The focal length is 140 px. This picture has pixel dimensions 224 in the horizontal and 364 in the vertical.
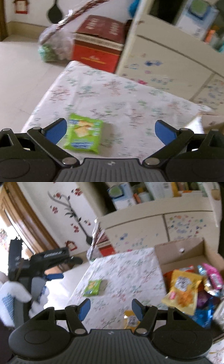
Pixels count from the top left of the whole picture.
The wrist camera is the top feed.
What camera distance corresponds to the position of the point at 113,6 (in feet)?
2.134

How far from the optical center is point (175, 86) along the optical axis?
396mm

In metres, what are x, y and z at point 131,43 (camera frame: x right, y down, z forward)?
(0.050, -0.119, 0.338)

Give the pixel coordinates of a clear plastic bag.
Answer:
(53, 43)

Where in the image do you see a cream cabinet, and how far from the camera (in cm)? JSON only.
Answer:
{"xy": [163, 57], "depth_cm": 34.0}

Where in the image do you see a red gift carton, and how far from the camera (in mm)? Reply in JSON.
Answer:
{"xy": [101, 41], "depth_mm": 531}

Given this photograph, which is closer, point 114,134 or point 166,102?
point 114,134

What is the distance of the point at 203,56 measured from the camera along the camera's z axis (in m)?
0.307

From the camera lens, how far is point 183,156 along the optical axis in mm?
60

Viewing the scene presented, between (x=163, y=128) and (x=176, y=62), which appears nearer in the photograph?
(x=163, y=128)

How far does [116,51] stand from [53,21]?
1.823 feet

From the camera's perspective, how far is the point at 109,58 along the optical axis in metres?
0.584

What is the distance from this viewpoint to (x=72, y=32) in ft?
2.358

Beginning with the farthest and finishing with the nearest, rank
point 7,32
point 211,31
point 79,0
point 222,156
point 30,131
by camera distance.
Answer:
point 7,32 > point 79,0 > point 211,31 > point 30,131 > point 222,156

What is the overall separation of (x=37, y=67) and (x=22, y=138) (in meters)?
0.754

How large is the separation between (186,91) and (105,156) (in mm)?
314

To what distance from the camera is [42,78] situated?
26.73 inches

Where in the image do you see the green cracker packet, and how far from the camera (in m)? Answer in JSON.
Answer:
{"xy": [84, 135], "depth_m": 0.258}

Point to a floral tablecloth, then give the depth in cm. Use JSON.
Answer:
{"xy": [116, 94], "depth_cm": 36.3}

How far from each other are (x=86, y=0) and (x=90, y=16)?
91mm

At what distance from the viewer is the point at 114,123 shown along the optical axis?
0.306 m

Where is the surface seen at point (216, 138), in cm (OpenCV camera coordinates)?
(7.2, 3.3, 7.3)
